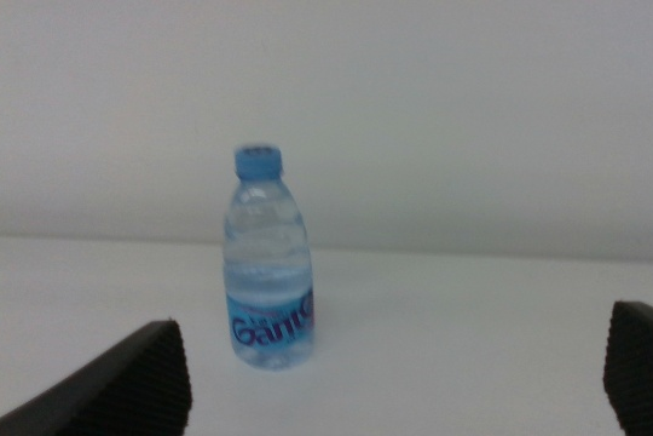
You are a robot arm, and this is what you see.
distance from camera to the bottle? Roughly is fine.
390 mm.
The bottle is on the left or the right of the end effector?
Left.
